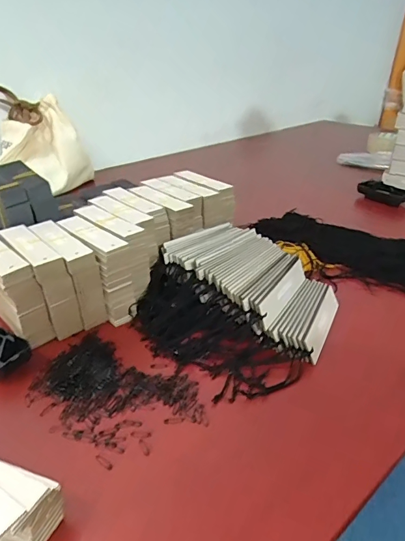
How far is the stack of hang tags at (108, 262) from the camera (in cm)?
54.4
